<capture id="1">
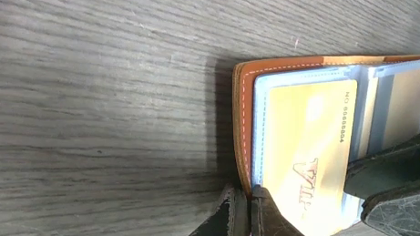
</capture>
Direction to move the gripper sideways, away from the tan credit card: left.
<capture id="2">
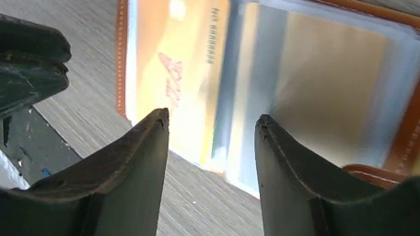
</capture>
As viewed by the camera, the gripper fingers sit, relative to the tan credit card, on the right.
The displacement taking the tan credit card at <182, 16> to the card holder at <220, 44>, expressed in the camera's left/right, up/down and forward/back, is 1.7 centimetres to the right, 1.3 centimetres down and 0.9 centimetres back.
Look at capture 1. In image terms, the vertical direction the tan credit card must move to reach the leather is up.
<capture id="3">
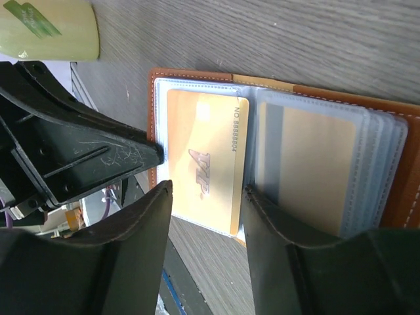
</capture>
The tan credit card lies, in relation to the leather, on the left side of it in the image.
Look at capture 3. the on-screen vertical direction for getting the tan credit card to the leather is down
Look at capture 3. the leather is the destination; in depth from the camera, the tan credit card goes closer
